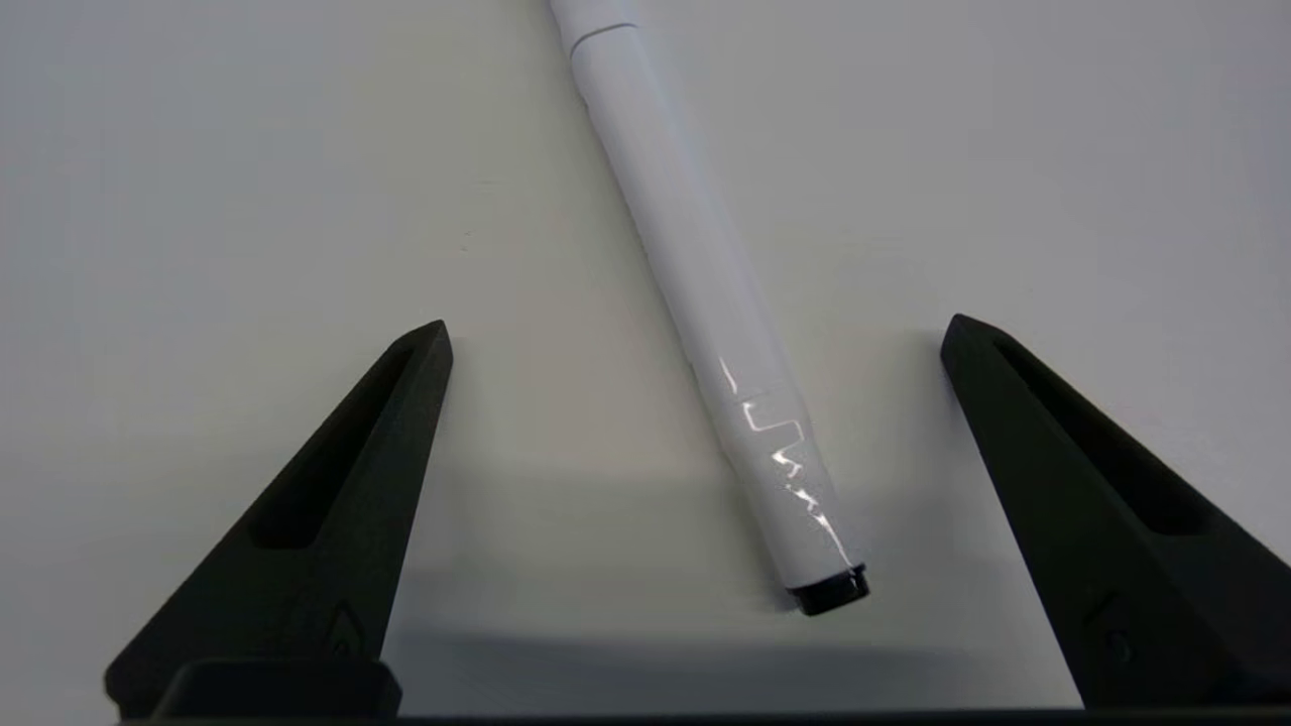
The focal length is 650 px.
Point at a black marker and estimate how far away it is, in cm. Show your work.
Position in the image: (706, 292)
Opposite edges: (670, 314), (756, 279)
Span in the image = sqrt((756 - 670)^2 + (314 - 279)^2) = 93 px
True span ≈ 1.9 cm
Distance from the camera = focal length * true span / span in the image = 650 * 1.9 / 93 = 13.3 cm
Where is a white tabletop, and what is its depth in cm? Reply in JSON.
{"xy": [202, 202], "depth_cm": 14.5}
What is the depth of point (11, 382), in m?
0.132
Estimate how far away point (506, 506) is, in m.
0.126
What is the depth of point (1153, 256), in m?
0.143
